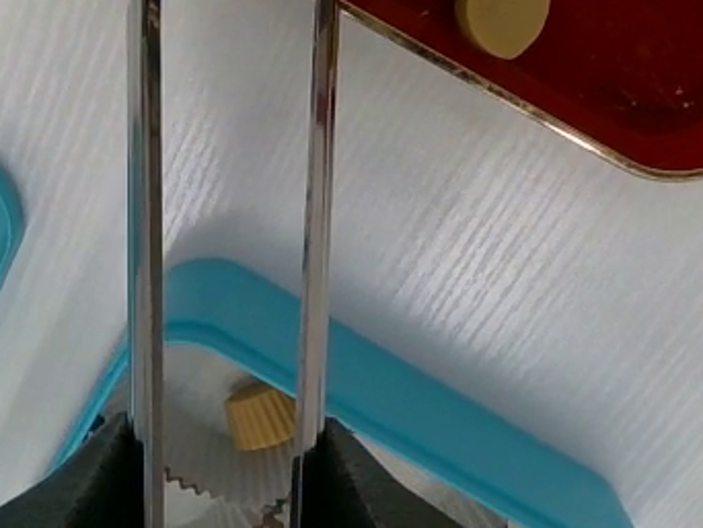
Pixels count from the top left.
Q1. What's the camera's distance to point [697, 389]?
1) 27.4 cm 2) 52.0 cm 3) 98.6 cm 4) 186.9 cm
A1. 1

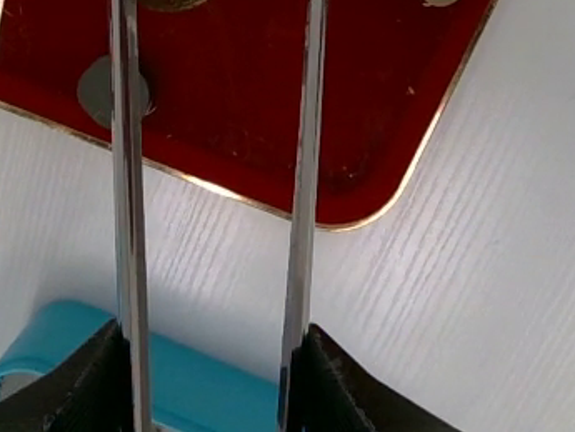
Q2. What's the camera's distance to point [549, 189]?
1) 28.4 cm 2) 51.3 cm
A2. 1

